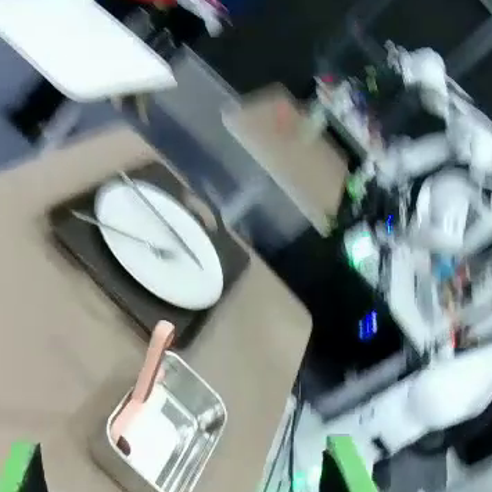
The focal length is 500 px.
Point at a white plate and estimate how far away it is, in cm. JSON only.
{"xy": [175, 279], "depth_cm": 80.9}
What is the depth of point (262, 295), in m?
0.993
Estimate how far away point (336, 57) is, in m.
3.775
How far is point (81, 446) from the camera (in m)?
0.551
